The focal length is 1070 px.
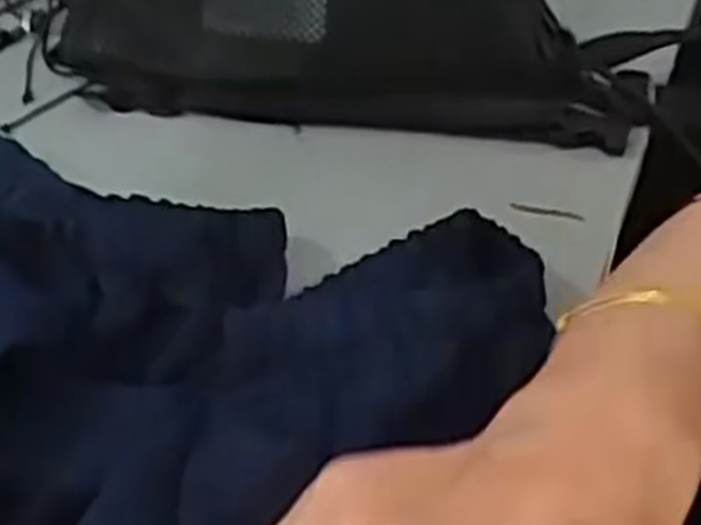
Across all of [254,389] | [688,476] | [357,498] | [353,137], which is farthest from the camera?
[353,137]

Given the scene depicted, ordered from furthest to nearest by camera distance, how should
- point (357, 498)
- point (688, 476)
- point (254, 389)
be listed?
point (254, 389) → point (688, 476) → point (357, 498)

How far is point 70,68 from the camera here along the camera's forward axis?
60.8 centimetres

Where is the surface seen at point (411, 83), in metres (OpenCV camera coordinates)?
(0.033, -0.098, 0.582)

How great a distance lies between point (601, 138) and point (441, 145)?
0.082m

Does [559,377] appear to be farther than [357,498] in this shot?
Yes

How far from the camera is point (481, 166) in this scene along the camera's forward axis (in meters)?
0.541

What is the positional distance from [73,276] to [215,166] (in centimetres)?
17.5

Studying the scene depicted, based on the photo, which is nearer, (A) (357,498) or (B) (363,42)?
(A) (357,498)

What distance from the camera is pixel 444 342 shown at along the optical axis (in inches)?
15.92

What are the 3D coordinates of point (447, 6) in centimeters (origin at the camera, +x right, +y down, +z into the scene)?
(5.4, -14.2, 58.7)

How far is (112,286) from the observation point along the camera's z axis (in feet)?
1.350

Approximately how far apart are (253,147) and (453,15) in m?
0.134

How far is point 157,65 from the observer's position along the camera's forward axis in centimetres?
58.9

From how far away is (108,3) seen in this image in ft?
1.966

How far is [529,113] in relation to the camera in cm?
56.7

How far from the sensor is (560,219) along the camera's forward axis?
519 mm

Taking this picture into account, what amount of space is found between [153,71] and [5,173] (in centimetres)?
16.8

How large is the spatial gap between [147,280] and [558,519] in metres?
0.221

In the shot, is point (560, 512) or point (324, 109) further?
point (324, 109)

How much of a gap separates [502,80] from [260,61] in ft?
0.438

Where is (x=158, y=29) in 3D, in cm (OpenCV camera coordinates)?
(-10.5, -12.8, 58.1)

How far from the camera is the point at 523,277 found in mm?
437
